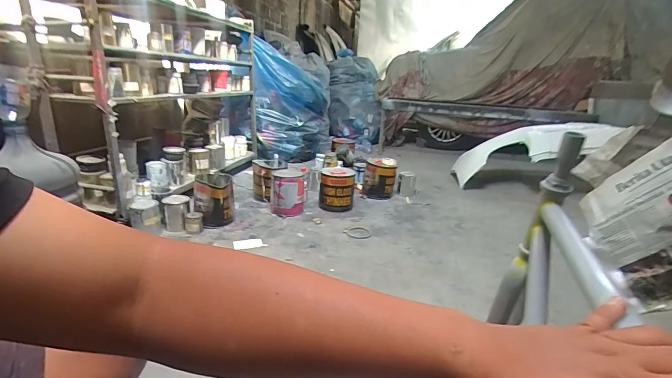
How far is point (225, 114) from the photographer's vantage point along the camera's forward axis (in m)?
2.62

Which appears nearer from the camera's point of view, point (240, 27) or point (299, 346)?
point (299, 346)

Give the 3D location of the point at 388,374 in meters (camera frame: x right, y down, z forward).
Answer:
(0.035, 0.122, 0.228)

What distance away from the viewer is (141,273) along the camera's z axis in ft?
0.79

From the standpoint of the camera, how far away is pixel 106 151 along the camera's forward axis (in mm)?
1442

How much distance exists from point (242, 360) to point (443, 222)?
1.58 m

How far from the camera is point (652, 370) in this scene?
0.20 meters

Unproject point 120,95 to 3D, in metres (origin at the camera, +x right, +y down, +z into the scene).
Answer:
(-0.889, -0.388, 1.439)

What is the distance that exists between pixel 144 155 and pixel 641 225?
1923mm

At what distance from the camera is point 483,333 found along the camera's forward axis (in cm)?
23.0

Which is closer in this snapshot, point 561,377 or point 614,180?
point 561,377

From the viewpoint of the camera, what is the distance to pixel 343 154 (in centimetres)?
236.0

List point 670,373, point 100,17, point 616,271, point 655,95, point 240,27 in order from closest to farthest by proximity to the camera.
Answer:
1. point 670,373
2. point 655,95
3. point 616,271
4. point 100,17
5. point 240,27

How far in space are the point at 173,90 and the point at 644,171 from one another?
6.093 feet

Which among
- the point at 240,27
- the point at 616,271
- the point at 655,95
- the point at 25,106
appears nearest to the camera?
the point at 655,95

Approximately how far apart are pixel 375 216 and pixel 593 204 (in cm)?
103.9

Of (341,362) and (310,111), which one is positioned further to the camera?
(310,111)

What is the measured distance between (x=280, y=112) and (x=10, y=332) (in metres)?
2.50

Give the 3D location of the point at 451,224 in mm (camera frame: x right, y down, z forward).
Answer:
(549, 168, 1663)

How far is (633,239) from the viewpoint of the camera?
687mm

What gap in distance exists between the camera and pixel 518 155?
2.27 meters

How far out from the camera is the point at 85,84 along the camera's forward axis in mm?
1354

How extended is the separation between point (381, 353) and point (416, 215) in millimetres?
1649
